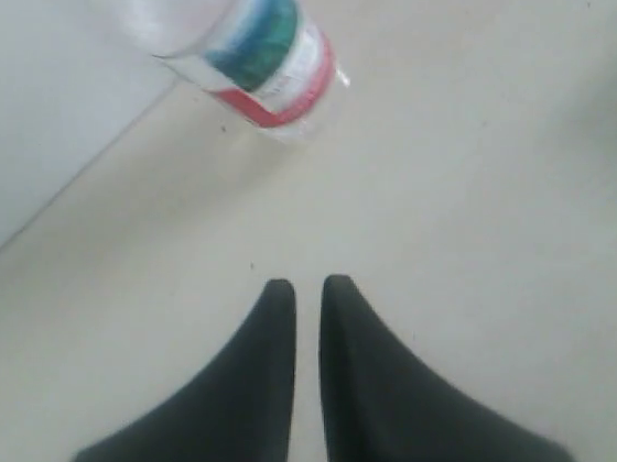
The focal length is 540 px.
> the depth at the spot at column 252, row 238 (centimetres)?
37.3 cm
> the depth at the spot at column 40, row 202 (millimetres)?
443 mm
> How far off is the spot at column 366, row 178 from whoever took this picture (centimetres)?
34.5 cm
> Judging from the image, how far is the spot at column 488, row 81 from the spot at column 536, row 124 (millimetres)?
37 mm
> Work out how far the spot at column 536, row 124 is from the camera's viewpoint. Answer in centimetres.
30.6 cm
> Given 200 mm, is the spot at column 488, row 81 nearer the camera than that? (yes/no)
No
